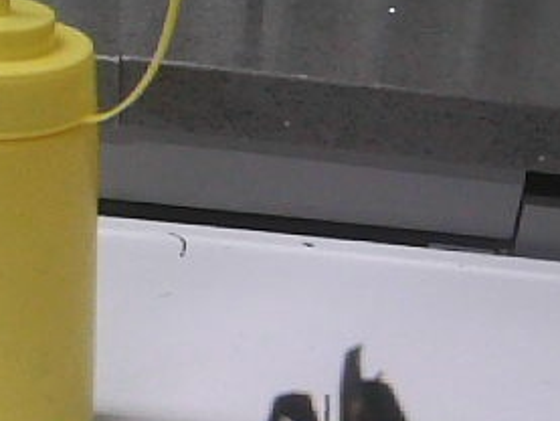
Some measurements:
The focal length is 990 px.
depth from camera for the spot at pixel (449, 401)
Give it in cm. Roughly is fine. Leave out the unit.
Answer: 44
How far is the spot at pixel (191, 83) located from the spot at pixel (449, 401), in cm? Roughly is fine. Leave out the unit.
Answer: 21
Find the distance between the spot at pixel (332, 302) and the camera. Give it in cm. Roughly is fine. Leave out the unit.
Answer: 50
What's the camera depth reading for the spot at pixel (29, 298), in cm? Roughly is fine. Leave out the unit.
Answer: 32
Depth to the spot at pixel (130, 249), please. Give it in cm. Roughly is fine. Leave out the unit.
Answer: 53
